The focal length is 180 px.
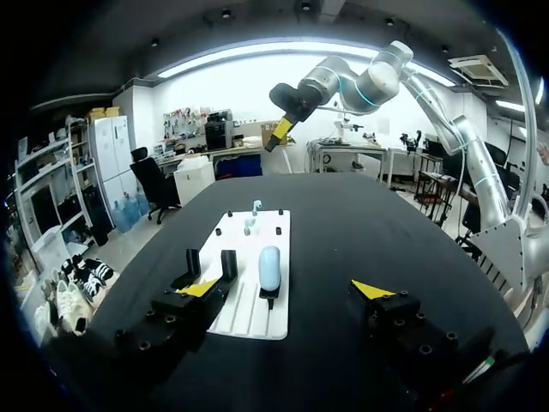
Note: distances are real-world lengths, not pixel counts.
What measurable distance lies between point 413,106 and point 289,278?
4.035m

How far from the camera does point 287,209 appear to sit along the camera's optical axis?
17.61 inches

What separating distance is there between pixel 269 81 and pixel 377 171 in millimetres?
2342

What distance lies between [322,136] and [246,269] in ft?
10.064

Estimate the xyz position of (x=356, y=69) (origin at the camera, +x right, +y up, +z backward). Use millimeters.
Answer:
(1257, 2653, -2302)

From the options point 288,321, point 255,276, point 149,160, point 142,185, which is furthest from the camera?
point 142,185

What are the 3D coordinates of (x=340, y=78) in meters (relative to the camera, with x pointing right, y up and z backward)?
(0.145, 0.370, -0.368)

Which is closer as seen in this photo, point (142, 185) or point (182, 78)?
point (142, 185)

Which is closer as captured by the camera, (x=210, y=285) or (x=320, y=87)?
(x=210, y=285)

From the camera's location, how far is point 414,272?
8.74 inches

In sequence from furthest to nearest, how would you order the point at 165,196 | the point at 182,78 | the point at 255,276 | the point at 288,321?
the point at 182,78 → the point at 165,196 → the point at 255,276 → the point at 288,321

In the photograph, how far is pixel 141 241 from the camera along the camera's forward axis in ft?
5.615

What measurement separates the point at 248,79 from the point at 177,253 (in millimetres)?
3287

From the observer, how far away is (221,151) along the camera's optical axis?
2487 millimetres

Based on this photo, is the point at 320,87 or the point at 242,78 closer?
the point at 320,87

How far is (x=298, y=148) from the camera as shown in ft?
9.786

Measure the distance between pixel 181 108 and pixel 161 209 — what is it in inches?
78.74

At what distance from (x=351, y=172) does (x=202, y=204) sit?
24.43 inches

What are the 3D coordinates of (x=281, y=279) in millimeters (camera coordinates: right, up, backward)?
(-7, -86, -236)

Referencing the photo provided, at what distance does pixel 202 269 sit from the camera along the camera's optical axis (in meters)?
0.253

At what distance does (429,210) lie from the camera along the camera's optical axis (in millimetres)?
2049

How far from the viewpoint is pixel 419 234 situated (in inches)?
12.15

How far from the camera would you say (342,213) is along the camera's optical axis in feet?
1.362
